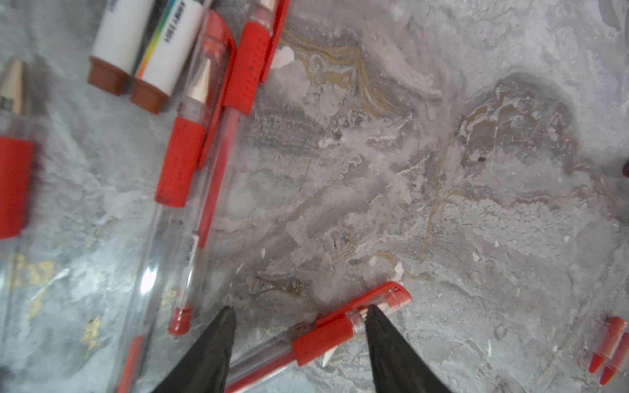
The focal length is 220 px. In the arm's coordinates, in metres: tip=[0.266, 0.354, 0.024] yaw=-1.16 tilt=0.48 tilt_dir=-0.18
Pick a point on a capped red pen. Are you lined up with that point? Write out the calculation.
Capped red pen: pixel (323, 335)
Spot straight below the gripper: (296, 303)
Error right in the picture ≈ 0.013 m
Error up in the picture ≈ -0.013 m
Picture right, in the arm's axes = (cos(yaw), sin(yaw)) = (cos(-1.16), sin(-1.16)) = (0.399, -0.917)
Picture up, in the arm's axes = (-sin(yaw), cos(yaw)) = (0.917, 0.399)
Move = error right × picture right + error up × picture up = 0.013 × (0.399, -0.917) + (-0.013) × (0.917, 0.399) = (-0.007, -0.017) m
New position = tip + move = (0.266, 0.354) + (-0.007, -0.017) = (0.259, 0.337) m
Distance to move = √((-0.007)² + (-0.017)²) = 0.018 m
Lined up (within 0.02 m)? 0.018 < 0.02, so yes
